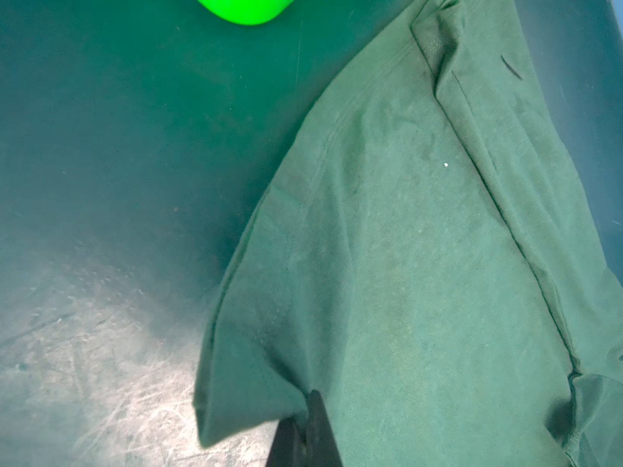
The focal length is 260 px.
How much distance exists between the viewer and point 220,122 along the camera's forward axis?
0.150 m

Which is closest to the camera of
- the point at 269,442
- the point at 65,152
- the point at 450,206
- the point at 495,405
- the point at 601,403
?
the point at 65,152

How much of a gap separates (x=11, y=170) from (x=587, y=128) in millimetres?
489

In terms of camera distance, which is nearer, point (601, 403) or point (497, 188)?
point (497, 188)

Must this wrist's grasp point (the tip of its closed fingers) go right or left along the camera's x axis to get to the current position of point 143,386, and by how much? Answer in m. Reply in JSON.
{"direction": "left", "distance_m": 0.087}

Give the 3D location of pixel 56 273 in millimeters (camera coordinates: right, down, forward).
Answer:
(-124, 18, 121)

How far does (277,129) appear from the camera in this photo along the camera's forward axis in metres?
0.163

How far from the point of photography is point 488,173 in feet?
0.756

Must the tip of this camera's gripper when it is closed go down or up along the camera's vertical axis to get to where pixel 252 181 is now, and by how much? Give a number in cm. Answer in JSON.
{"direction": "up", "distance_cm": 8.3}

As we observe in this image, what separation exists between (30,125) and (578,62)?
1.515 feet

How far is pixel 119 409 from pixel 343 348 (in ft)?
0.444

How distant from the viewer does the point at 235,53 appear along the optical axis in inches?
5.99

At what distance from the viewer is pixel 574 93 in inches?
11.54

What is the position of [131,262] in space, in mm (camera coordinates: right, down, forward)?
(-95, 15, 133)

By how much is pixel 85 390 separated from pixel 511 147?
34.5cm

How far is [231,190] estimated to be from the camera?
0.502ft

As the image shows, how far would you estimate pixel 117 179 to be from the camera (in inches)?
5.12

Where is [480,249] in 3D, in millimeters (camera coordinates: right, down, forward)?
(150, 14, 240)

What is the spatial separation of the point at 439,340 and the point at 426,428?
0.070m

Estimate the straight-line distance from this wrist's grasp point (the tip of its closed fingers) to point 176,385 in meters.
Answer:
0.092

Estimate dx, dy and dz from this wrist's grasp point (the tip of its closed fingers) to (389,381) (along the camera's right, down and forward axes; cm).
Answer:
(6.6, 5.3, 11.0)

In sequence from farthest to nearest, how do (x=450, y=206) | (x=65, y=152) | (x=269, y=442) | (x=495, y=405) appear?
(x=495, y=405)
(x=450, y=206)
(x=269, y=442)
(x=65, y=152)

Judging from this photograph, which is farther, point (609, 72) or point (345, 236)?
point (609, 72)

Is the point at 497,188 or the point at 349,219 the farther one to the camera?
the point at 497,188

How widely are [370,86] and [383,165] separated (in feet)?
0.168

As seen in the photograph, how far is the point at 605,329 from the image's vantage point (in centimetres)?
32.8

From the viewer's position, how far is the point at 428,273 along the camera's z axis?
217mm
